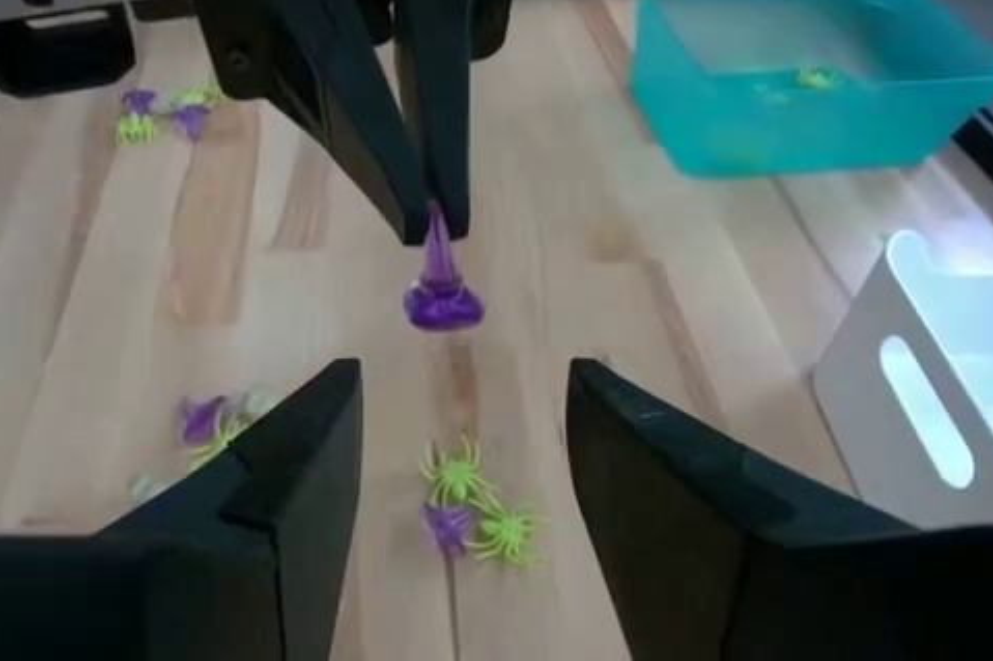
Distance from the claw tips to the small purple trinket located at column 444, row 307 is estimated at 2cm.
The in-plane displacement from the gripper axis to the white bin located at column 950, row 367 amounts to 17cm to the right and 5cm down.
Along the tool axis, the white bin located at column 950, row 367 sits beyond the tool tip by 10cm.
